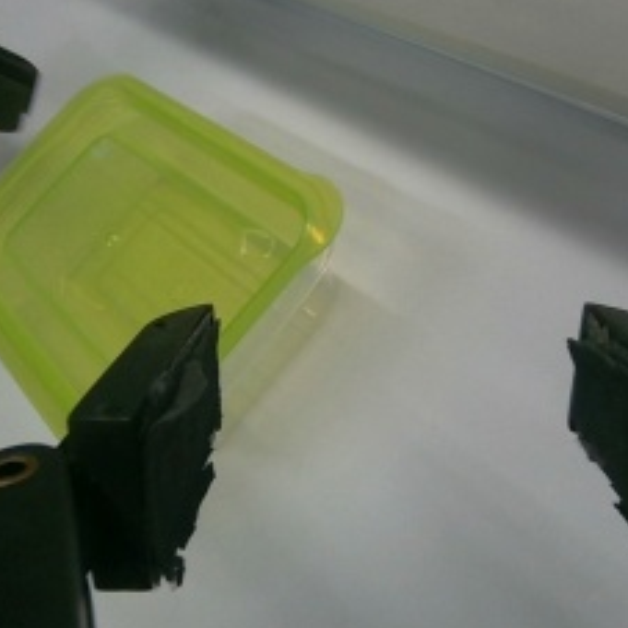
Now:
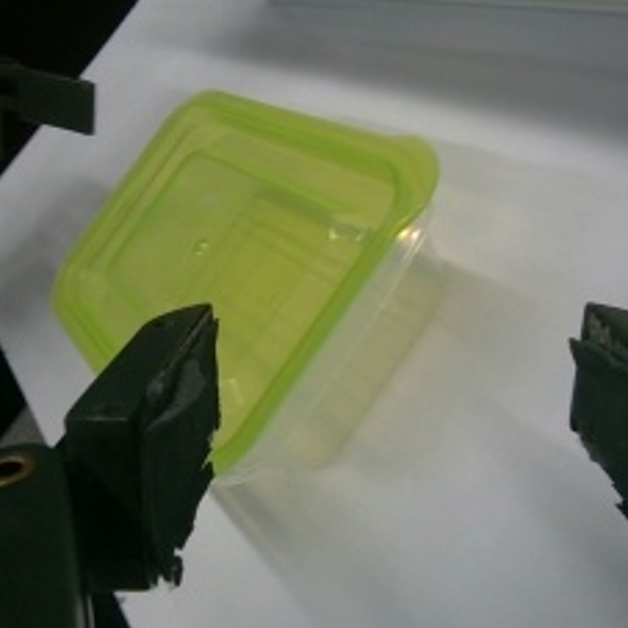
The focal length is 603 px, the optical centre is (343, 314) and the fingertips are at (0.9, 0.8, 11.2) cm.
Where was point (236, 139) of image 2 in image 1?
[146, 127]
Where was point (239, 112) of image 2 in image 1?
[153, 104]
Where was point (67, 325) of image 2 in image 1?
out of view
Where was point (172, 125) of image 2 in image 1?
[81, 103]
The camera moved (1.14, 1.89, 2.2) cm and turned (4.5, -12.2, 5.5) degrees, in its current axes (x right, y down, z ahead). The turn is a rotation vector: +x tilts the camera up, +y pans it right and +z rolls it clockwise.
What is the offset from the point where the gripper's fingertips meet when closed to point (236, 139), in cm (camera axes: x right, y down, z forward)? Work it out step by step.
Match in image 1: (146, 127)
Lens distortion: small
Corrected for the turn = (146, 127) rotated by (-4.5, 12.2, -5.5) degrees = (270, 198)
Disparity in y = 198 - 139 = 59 px
Pixels from centre = 198 - 314 = -116 px
Depth = (focal length * move down - pixels from centre * move ahead) / disparity = (603 * 1.89 - (-116) * 2.2) / 59 = (1139.67 - (-255.2)) / 59 = 1394.87 / 59 = 23.6 cm
Right of the camera = (x - centre x) * depth / focal length = (236 - 343) * 23.6 / 603 = -4.2 cm
Down from the camera = (y - centre y) * depth / focal length = (139 - 314) * 23.6 / 603 = -6.8 cm
From the fingertips = (right, down, depth) - fingertips = (-4.2, -6.8, 23.6) - (0.9, 0.8, 11.2) = (-5.1, -7.6, 12.4) cm
Would the fingertips close on that exact spot? no
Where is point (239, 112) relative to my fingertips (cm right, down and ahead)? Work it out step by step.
Match in image 1: (153, 104)
Lens distortion: small
Corrected for the turn = (153, 104) rotated by (-4.5, 12.2, -5.5) degrees = (274, 176)
Disparity in y = 176 - 112 = 64 px
Pixels from centre = 176 - 314 = -138 px
Depth = (focal length * move down - pixels from centre * move ahead) / disparity = (603 * 1.89 - (-138) * 2.2) / 64 = (1139.67 - (-303.6)) / 64 = 1443.27 / 64 = 22.6 cm
Right of the camera = (x - centre x) * depth / focal length = (239 - 343) * 22.6 / 603 = -3.9 cm
Down from the camera = (y - centre y) * depth / focal length = (112 - 314) * 22.6 / 603 = -7.6 cm
From the fingertips = (right, down, depth) - fingertips = (-3.9, -7.6, 22.6) - (0.9, 0.8, 11.2) = (-4.8, -8.4, 11.4) cm
Would the fingertips close on that exact spot? no
